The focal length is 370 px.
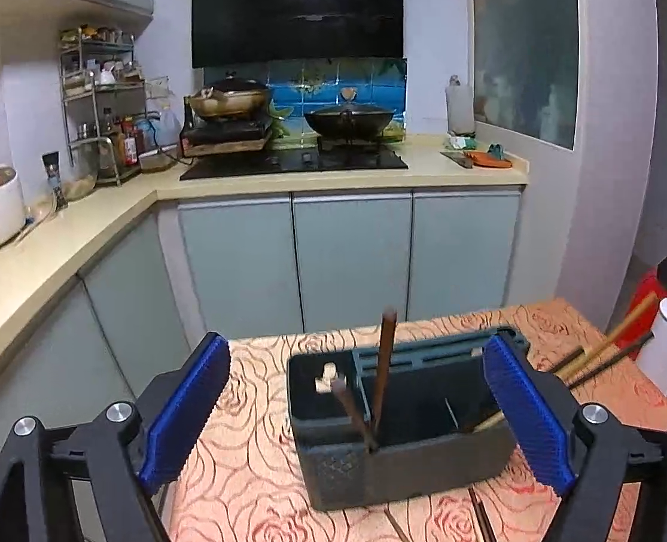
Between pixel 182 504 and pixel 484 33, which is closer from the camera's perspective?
pixel 182 504

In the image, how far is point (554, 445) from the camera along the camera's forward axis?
0.214 ft

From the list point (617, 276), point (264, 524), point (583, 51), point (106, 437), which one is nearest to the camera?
point (106, 437)

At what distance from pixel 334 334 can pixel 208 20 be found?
1302 mm

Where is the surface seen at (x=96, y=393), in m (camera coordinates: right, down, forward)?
(-0.534, 0.285, 0.675)

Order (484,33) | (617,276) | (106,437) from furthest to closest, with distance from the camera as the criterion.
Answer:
1. (484,33)
2. (617,276)
3. (106,437)

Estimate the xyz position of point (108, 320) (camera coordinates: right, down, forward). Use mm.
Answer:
(-546, 129, 772)

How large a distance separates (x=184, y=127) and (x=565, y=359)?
5.188 feet

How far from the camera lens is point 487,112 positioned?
130.8 centimetres

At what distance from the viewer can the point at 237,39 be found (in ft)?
3.91

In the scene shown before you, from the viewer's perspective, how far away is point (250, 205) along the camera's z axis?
1.07m

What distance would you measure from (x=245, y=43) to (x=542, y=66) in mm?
1072

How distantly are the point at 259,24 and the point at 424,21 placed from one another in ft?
2.27

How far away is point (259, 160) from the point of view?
4.101ft

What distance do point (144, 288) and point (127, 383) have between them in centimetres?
28.8

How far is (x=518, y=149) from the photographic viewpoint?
42.70 inches

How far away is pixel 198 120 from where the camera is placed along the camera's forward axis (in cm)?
125.8

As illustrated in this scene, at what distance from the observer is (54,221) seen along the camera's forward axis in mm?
827

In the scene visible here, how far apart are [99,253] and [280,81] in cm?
104.4

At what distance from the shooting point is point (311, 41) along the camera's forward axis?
121.6 centimetres

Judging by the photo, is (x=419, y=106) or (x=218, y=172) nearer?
(x=218, y=172)

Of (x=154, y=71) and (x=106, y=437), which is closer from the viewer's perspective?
(x=106, y=437)

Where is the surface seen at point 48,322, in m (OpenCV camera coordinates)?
(-0.542, 0.110, 0.543)
